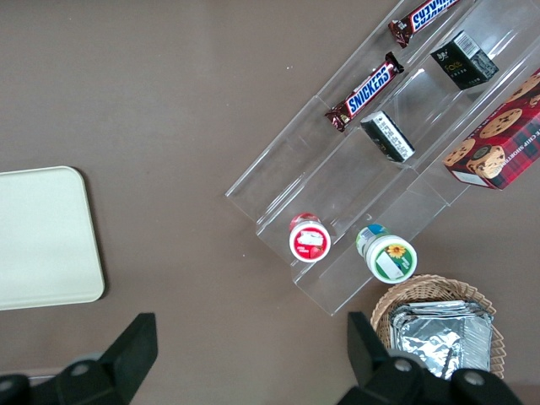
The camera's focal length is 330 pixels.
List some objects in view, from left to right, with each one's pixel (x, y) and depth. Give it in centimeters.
1. white plastic tray: [49, 256], 62.4 cm
2. white red container: [310, 241], 43.5 cm
3. chocolate bar: [341, 115], 53.0 cm
4. clear plastic organizer: [344, 180], 50.5 cm
5. chocolate bar: [379, 126], 43.6 cm
6. white green container: [391, 259], 37.1 cm
7. chocolate bar: [402, 30], 50.4 cm
8. wicker basket: [419, 288], 58.0 cm
9. silver foil package: [449, 337], 57.3 cm
10. small black box: [461, 58], 42.3 cm
11. red cookie box: [505, 144], 35.0 cm

